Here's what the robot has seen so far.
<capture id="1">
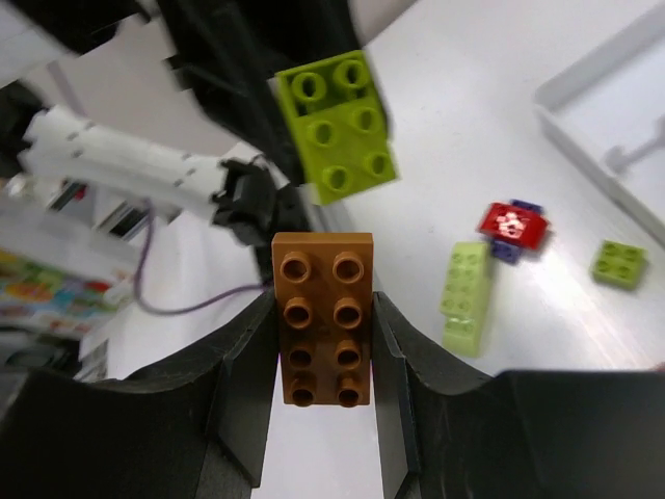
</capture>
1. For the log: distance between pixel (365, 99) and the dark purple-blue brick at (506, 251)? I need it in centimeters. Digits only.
30.7
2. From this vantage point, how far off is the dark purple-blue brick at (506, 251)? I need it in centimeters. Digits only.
40.3
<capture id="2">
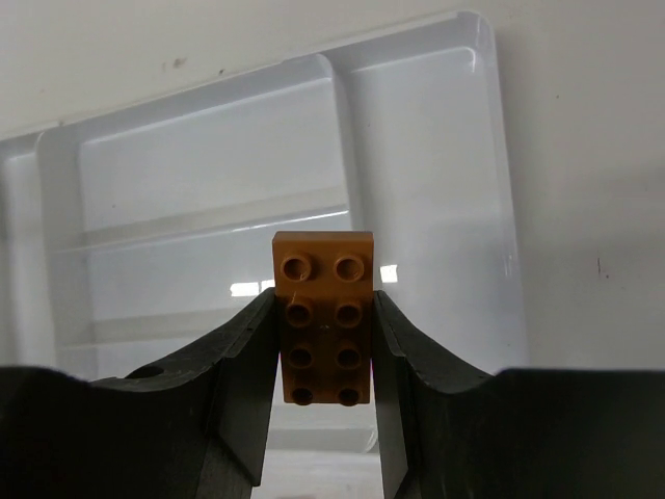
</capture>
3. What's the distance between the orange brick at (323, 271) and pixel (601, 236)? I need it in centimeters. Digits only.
20.9
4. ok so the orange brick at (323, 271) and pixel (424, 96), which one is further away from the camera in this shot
pixel (424, 96)
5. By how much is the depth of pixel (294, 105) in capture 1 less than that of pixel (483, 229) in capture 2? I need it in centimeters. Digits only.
12.9
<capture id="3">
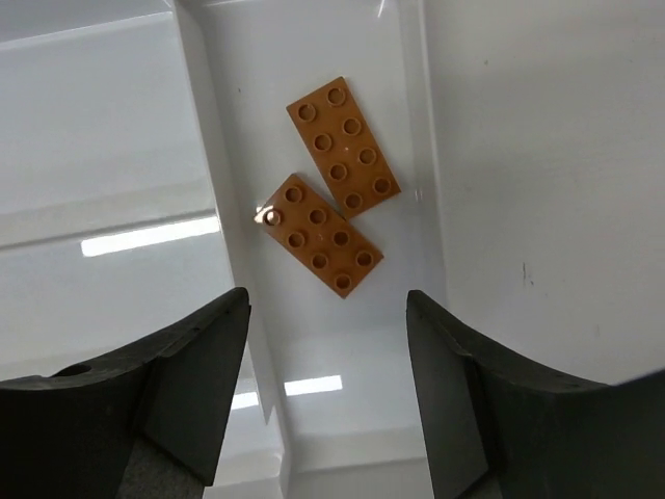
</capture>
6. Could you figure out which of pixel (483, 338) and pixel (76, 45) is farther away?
pixel (76, 45)
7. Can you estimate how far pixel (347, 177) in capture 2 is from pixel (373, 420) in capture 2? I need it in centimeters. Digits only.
17.5
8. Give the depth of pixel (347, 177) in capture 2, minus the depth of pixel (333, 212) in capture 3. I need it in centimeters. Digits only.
9.0
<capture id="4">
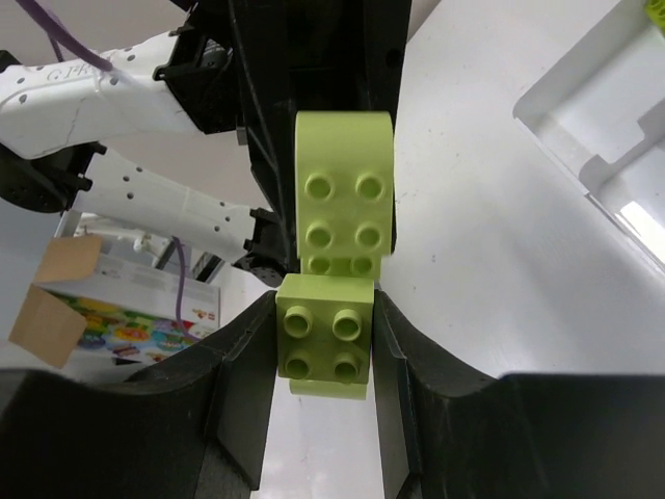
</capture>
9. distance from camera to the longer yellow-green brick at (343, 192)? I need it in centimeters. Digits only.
13.2
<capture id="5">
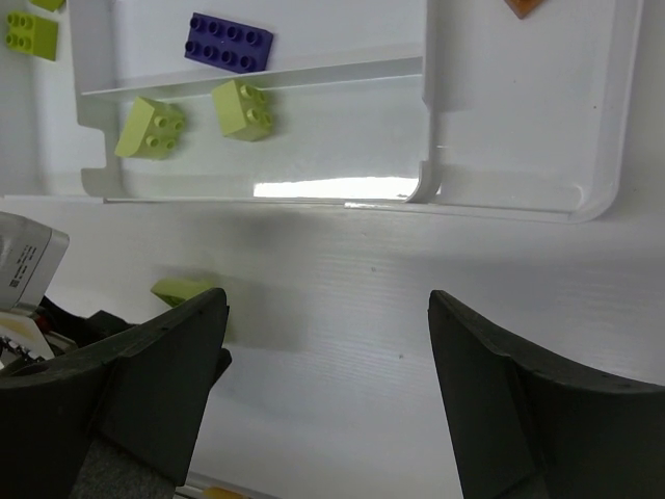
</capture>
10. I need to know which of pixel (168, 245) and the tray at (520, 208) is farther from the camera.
pixel (168, 245)
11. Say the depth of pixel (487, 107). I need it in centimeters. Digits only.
23.6
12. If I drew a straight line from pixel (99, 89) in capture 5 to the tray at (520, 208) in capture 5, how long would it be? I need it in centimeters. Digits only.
32.3
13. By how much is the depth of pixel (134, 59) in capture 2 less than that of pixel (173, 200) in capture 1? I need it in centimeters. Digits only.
11.4
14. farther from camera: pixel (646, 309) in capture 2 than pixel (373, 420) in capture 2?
no
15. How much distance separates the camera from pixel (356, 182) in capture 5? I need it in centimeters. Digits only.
27.0
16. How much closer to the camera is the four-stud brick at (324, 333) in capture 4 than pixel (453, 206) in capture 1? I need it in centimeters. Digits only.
33.7
